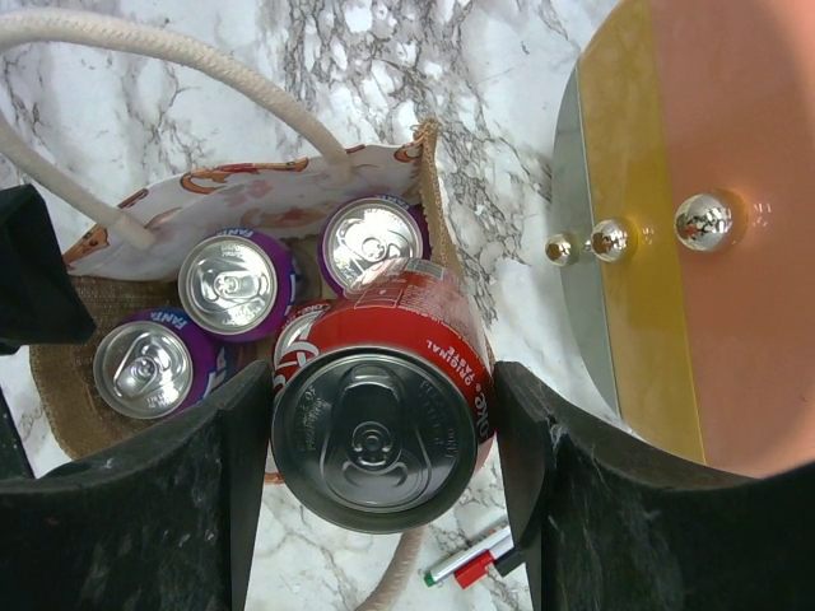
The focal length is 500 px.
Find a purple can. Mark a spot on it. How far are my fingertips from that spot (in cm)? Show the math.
Where the fingertips would meet: pixel (386, 369), depth ≈ 14.9 cm
Purple can: pixel (238, 274), depth ≈ 27.0 cm
Ahead = object depth - fingertip depth = 27.0 - 14.9 = 12.1 cm
Right of the fingertips ≈ -8.6 cm
Down from the fingertips ≈ -3.6 cm
Straight-line distance = sqrt(ahead^2 + right^2 + down^2) = sqrt(12.1^2 + (-8.6)^2 + (-3.6)^2) = 15.3 cm
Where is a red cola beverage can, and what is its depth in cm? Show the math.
Position in the image: (383, 419)
Edges: (276, 395), (492, 395)
Apparent span = 492 - 276 = 216 px
True span ≈ 5.7 cm
Distance = focal length * true span / apparent span = 500 * 5.7 / 216 = 13.2 cm
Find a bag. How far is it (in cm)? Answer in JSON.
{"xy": [122, 264], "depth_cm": 27.7}
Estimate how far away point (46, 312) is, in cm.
21.5
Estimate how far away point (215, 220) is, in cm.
29.2
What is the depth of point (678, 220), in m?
0.18
